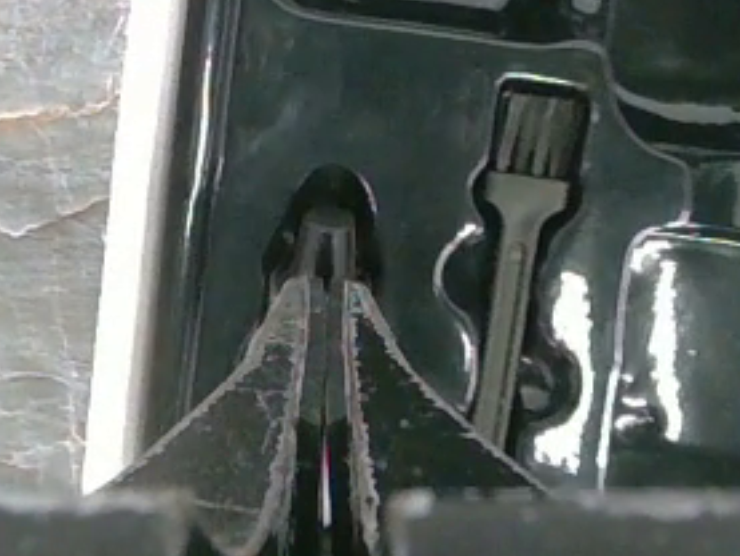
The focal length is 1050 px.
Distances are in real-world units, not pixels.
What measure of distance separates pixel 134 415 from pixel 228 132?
46 millimetres

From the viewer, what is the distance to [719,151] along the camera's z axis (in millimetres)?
175

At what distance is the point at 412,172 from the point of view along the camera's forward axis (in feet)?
0.532

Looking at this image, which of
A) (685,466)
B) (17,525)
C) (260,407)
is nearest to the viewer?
(17,525)

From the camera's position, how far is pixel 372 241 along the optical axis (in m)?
0.165

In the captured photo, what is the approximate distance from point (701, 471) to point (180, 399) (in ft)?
0.300

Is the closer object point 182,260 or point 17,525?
point 17,525

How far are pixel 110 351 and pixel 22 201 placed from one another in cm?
7.3

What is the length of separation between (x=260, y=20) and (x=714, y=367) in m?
0.098

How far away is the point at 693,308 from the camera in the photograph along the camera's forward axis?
178 millimetres

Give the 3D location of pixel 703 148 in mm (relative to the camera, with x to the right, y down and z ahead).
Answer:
(55, -22, 172)

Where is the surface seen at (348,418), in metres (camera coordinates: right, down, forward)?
(-0.002, 0.013, 0.099)

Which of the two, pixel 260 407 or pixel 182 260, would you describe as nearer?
pixel 260 407

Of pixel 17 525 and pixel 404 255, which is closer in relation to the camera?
pixel 17 525

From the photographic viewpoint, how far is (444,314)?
16.7cm

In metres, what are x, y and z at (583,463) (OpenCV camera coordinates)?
(0.034, 0.029, 0.173)

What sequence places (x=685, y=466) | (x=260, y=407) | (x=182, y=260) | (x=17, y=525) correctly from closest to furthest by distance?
1. (x=17, y=525)
2. (x=260, y=407)
3. (x=182, y=260)
4. (x=685, y=466)

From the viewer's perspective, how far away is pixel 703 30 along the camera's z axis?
7.50 inches

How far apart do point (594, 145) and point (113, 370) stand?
0.082m

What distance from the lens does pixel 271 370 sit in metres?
0.111

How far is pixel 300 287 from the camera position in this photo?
0.146 metres

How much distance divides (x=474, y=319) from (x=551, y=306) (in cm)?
1.2

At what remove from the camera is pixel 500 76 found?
15.9 centimetres
